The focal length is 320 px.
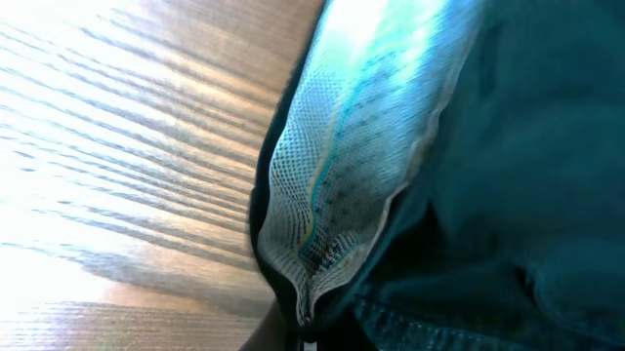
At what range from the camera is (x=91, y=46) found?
0.413ft

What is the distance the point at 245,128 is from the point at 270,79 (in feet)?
0.087

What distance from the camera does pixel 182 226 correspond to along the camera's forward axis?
16.4cm

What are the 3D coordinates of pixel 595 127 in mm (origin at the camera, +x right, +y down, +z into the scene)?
(195, -34, 216)

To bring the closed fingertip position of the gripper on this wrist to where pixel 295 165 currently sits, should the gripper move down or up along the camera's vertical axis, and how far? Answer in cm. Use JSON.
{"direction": "up", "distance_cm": 3.9}

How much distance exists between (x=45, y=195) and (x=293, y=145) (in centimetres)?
11.3

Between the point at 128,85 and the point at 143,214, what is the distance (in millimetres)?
61

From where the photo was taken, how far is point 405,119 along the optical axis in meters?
0.173

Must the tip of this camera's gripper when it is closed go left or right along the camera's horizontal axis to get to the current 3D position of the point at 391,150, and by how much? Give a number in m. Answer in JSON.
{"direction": "right", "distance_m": 0.044}

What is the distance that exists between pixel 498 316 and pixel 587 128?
0.146 meters

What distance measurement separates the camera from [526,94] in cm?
19.5

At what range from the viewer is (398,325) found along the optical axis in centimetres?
20.6

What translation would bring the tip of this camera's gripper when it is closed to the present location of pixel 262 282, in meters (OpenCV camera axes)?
(-0.030, 0.030, 0.096)

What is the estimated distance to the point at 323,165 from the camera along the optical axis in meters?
0.159

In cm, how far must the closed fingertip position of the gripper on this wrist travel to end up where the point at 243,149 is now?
8.7

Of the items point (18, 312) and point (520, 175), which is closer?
point (18, 312)

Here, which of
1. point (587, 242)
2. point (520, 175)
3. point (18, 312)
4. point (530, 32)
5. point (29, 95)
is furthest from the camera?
point (587, 242)

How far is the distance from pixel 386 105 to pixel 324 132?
37mm

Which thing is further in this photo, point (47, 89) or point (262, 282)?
point (262, 282)

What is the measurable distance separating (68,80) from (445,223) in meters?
0.215

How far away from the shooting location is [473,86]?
7.26 inches

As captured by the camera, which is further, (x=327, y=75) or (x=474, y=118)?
(x=474, y=118)

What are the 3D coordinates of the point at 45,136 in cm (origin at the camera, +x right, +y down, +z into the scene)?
(-11.2, -1.7, 13.2)

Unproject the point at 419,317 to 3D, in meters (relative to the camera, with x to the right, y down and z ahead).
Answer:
(0.072, 0.096, 0.213)

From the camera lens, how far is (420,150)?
0.185 meters

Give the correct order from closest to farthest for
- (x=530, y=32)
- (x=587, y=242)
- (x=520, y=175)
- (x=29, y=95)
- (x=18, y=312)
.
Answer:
(x=29, y=95), (x=18, y=312), (x=530, y=32), (x=520, y=175), (x=587, y=242)

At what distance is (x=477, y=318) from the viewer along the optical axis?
22.5 centimetres
